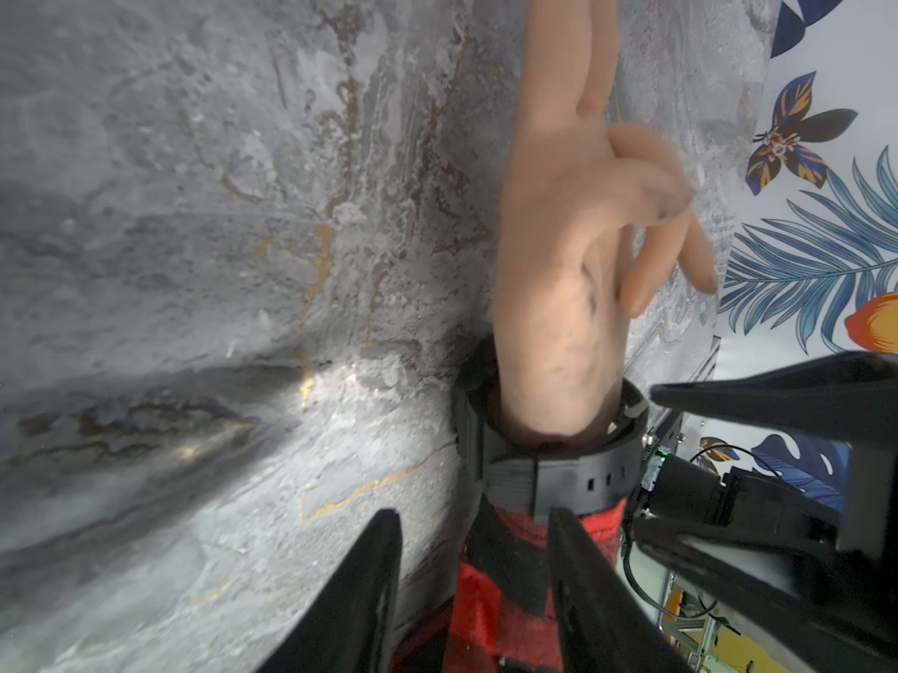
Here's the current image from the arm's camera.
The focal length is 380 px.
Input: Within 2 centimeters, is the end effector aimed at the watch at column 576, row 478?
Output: No
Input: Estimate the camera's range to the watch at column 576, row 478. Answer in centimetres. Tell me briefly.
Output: 12.9 centimeters from the camera.
